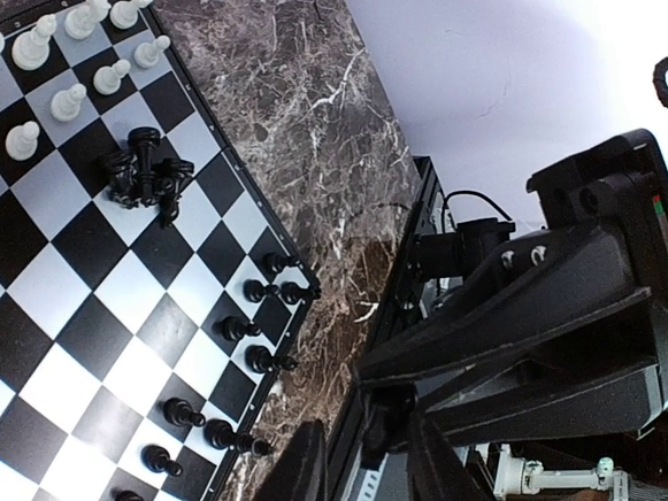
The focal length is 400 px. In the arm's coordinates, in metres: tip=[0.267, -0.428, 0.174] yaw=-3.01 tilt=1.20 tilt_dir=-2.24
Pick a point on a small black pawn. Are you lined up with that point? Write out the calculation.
Small black pawn: pixel (154, 455)
Spot straight below the gripper: (367, 436)
Gap right in the picture ≈ 0.022 m (as if seen from straight overhead; perspective puts the point's pixel left of the landing spot)
Gap up in the picture ≈ -0.042 m
Picture right, in the arm's axes = (cos(yaw), sin(yaw)) = (cos(-3.01), sin(-3.01)) = (-0.991, -0.131)
Picture up, in the arm's axes = (-sin(yaw), cos(yaw)) = (0.131, -0.991)
Move = gap right × picture right + gap up × picture up = 0.022 × (-0.991, -0.131) + (-0.042) × (0.131, -0.991) = (-0.027, 0.039) m
Target = tip + move = (0.267, -0.428) + (-0.027, 0.039) = (0.240, -0.389) m
Length of the move = √((-0.027)² + 0.039²) = 0.047 m
Lined up (within 0.02 m)? 0.047 ≥ 0.02, so no
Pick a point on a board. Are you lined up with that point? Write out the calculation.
Board: pixel (116, 299)
Spot straight below the gripper: (367, 436)
Gap right in the picture ≈ 0.000 m
Gap up in the picture ≈ 0.040 m
Picture right, in the arm's axes = (cos(yaw), sin(yaw)) = (cos(-3.01), sin(-3.01)) = (-0.991, -0.131)
Picture up, in the arm's axes = (-sin(yaw), cos(yaw)) = (0.131, -0.991)
Move = gap right × picture right + gap up × picture up = 0.000 × (-0.991, -0.131) + 0.040 × (0.131, -0.991) = (0.005, -0.040) m
Target = tip + move = (0.267, -0.428) + (0.005, -0.040) = (0.272, -0.468) m
Length of the move = √(0.005² + (-0.040)²) = 0.040 m
Lined up (within 0.02 m)? 0.040 ≥ 0.02, so no
